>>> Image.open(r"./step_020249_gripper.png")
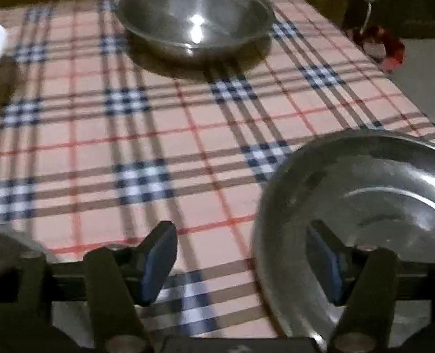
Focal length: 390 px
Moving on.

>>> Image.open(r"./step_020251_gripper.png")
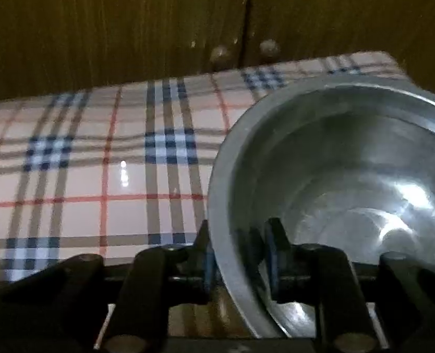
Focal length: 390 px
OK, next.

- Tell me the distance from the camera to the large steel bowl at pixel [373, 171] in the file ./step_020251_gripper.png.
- roughly 20 cm
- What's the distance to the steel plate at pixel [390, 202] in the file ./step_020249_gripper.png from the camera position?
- roughly 28 cm
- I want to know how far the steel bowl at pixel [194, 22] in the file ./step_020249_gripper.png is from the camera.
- roughly 44 cm
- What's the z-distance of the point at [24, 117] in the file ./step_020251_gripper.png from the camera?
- roughly 33 cm
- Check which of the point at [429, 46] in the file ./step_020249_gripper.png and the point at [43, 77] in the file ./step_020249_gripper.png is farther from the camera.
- the point at [429, 46] in the file ./step_020249_gripper.png
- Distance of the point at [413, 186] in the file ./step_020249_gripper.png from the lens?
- roughly 28 cm
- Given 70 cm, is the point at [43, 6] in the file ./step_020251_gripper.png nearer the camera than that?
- yes
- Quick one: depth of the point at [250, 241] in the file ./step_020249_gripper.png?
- roughly 25 cm
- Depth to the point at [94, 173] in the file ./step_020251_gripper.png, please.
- roughly 28 cm
